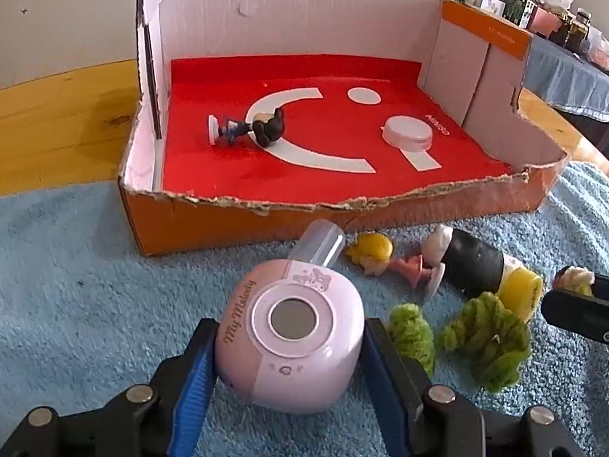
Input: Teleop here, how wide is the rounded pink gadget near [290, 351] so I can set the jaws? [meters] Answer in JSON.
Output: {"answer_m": 0.044}
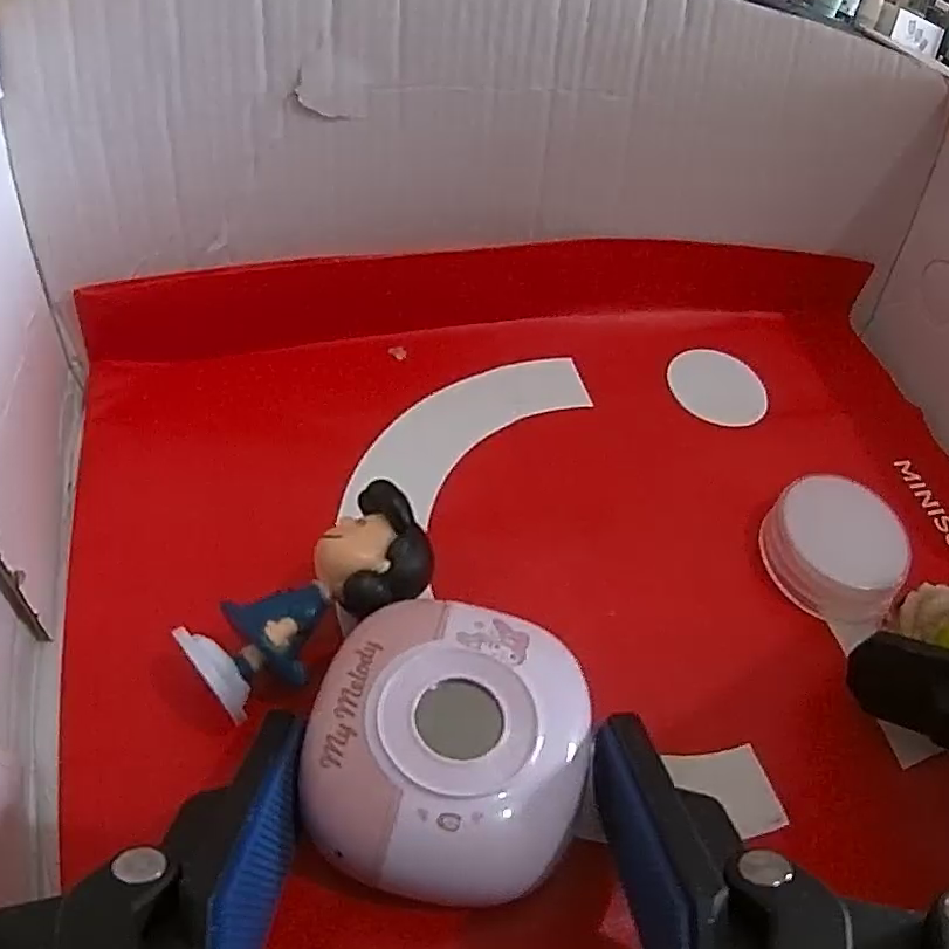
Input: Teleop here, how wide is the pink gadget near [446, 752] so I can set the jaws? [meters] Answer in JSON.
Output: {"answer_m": 0.044}
